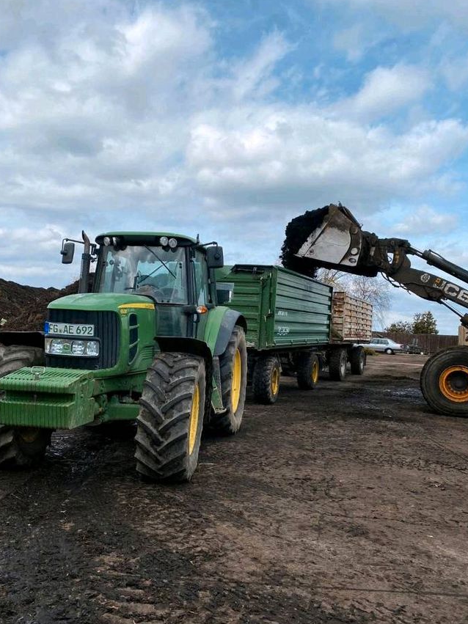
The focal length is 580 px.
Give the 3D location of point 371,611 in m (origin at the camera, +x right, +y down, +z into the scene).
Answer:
(0.76, 1.66, 3.17)

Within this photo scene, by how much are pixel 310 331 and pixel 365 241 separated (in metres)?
2.66

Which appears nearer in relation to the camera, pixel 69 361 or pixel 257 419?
pixel 69 361

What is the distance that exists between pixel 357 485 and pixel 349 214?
299 inches

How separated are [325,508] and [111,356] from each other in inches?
90.9

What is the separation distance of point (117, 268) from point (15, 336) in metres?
1.29

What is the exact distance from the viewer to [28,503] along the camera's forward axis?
4572 millimetres

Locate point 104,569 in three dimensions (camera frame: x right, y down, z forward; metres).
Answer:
(-0.79, 1.56, 3.48)

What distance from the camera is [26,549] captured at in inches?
147

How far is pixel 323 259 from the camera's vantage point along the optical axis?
1221 centimetres

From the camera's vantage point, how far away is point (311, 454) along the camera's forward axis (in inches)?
271

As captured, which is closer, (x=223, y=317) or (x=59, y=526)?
(x=59, y=526)

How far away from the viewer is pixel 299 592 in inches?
131

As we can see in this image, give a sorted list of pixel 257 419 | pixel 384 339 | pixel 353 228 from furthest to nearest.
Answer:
pixel 384 339
pixel 353 228
pixel 257 419

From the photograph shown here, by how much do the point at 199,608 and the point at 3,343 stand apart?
3640mm

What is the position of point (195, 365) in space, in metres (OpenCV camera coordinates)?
(-0.35, 0.48, 5.21)

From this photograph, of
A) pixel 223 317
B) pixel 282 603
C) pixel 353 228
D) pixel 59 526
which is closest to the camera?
pixel 282 603

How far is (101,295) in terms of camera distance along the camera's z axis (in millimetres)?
5606

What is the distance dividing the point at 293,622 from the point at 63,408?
2366 millimetres

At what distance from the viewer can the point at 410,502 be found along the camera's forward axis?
5.16 meters

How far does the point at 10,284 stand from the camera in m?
20.1

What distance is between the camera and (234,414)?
763 centimetres

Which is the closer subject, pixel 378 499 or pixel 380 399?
pixel 378 499
